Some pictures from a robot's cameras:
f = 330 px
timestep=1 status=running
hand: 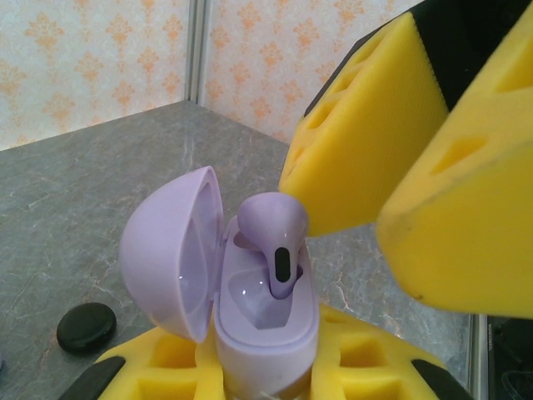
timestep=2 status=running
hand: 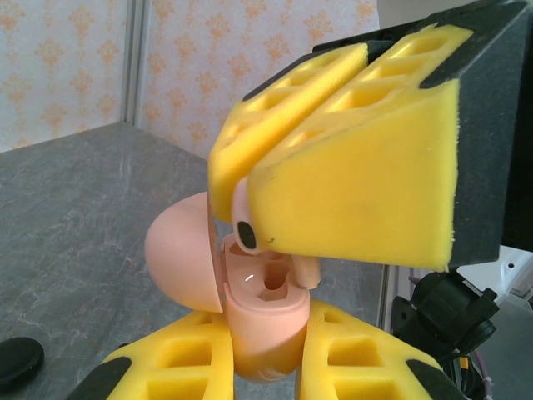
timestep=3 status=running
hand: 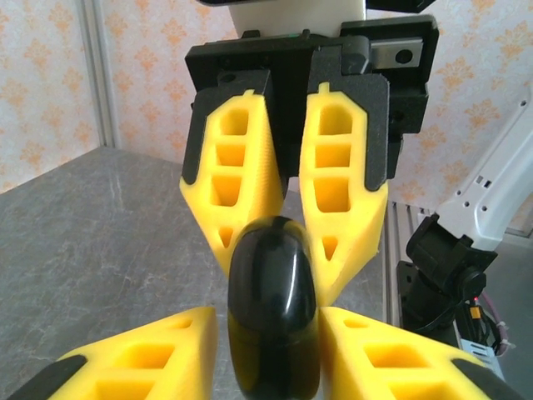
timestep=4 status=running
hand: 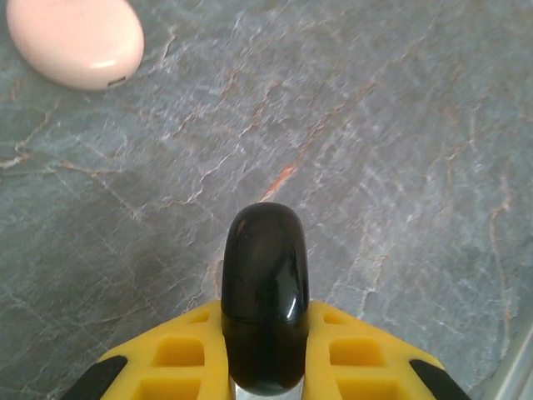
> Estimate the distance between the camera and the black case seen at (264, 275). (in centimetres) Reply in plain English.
I'd estimate 7.0 centimeters.
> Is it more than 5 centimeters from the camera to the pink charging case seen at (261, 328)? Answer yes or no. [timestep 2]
Yes
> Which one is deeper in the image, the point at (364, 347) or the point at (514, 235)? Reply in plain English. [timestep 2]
The point at (514, 235), it's more distant.
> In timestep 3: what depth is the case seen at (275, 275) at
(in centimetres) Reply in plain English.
7.1 centimeters from the camera.
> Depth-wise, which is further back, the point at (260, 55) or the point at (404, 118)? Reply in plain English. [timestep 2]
The point at (260, 55), I'd say.
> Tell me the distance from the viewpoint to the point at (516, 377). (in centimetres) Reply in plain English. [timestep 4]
Close to 23.8 centimeters.
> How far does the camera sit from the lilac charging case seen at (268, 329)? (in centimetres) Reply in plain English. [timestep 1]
Depth: 5.9 centimeters.
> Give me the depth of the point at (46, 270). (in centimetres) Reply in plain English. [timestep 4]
Roughly 12.1 centimeters.
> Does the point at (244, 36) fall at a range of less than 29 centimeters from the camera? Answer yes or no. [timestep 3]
Yes
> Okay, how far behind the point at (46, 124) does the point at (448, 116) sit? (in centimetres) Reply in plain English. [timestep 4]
About 14.9 centimeters further away.
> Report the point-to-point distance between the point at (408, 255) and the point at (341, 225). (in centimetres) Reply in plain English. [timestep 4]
I get 5.8 centimeters.
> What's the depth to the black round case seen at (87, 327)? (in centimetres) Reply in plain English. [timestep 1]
Its depth is about 29.5 centimeters.
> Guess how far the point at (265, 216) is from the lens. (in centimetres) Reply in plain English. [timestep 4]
About 7.8 centimeters.
